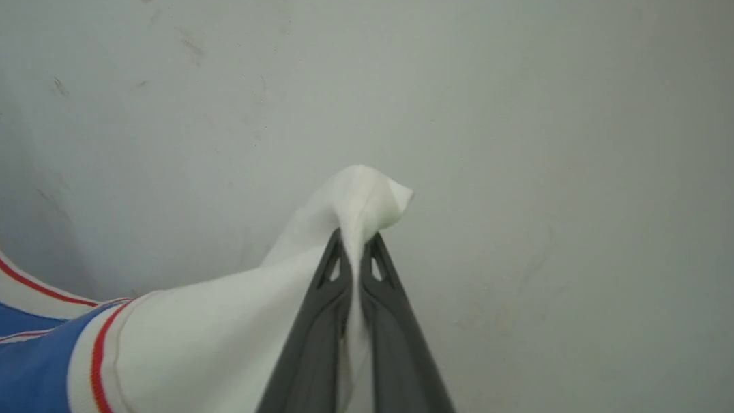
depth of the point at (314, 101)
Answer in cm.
22.6 cm
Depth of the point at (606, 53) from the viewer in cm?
21.7 cm
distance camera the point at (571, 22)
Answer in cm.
21.3 cm
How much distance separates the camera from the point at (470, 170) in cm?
23.7 cm
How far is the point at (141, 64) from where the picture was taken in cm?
21.9 cm
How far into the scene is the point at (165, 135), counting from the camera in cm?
23.2 cm
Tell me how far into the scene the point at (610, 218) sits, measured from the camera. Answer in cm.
24.6 cm
